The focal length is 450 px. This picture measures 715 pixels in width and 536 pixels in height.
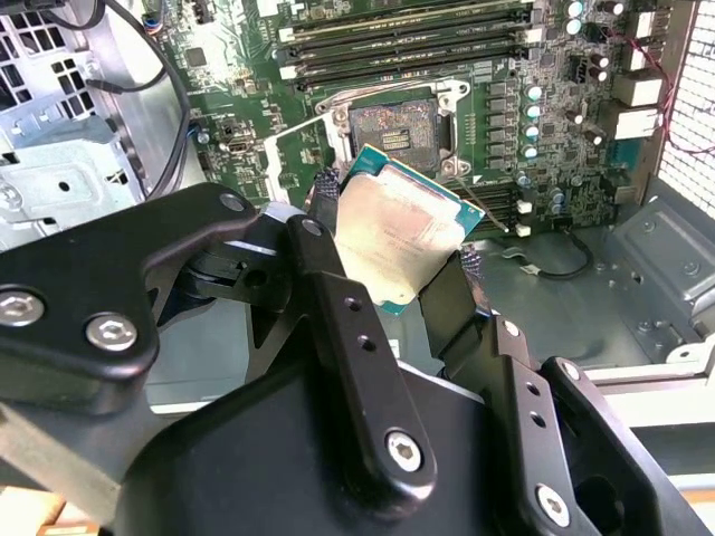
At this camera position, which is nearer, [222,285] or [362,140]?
[222,285]

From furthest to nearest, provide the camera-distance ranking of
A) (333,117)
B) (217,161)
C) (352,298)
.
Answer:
(217,161) > (333,117) > (352,298)

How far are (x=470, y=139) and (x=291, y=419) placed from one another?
0.280 metres

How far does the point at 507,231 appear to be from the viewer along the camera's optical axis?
1.125ft

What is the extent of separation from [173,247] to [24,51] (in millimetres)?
258

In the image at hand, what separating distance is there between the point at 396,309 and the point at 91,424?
4.43 inches

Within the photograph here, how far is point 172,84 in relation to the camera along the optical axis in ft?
0.932

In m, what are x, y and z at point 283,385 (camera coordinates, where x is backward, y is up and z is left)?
(-0.071, -0.019, 0.012)

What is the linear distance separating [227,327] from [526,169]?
0.242 meters

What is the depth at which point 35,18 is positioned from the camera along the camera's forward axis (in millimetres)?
262

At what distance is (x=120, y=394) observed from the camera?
2.39 inches

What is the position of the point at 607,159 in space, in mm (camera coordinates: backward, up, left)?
(-312, 76, -179)

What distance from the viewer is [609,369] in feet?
0.740

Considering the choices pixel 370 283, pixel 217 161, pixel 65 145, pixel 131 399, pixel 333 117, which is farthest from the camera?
pixel 217 161

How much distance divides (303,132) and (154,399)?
19.6cm

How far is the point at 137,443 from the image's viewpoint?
0.198 feet

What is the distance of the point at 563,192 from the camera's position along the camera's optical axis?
1.072ft

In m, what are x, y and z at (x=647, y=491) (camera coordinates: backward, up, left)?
(-0.082, -0.042, -0.055)

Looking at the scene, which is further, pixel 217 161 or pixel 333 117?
pixel 217 161

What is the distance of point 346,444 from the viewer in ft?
0.209

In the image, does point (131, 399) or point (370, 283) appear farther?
point (370, 283)

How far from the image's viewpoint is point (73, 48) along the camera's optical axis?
0.291 metres

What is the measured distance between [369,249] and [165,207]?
0.068 metres
